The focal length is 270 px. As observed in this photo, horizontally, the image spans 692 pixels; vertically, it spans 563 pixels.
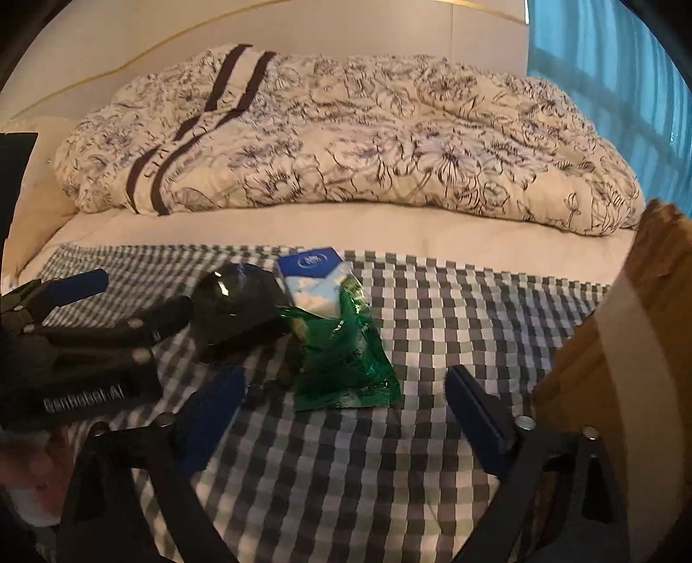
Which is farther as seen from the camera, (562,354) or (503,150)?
(503,150)

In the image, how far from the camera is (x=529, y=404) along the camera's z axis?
0.445 ft

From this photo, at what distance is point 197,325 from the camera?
0.533 feet

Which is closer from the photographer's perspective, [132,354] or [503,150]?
[132,354]

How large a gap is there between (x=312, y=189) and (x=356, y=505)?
32.7 centimetres

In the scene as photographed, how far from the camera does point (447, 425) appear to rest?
136mm

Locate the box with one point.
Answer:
(614, 346)

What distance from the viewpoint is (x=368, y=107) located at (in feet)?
1.546

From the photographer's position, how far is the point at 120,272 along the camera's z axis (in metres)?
0.258

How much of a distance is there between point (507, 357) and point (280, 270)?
185mm

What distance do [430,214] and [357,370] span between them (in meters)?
0.242

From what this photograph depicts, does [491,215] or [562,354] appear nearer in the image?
[562,354]

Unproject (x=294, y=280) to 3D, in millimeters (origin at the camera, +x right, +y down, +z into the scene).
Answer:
(-38, -8, 195)

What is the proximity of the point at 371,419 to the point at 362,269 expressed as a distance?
130mm

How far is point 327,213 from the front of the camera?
32.5 cm

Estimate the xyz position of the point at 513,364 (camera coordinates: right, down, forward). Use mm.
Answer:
(119, 52, 158)

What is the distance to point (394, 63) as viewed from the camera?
47.5 cm

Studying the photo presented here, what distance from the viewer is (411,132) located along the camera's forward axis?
1.079ft
